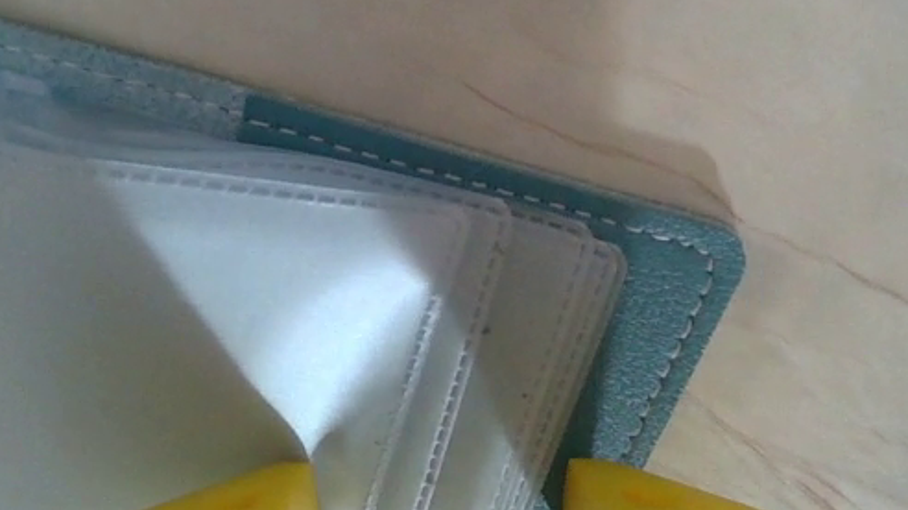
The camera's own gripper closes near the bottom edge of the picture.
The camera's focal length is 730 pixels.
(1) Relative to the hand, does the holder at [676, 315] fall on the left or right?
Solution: The holder at [676, 315]? right.
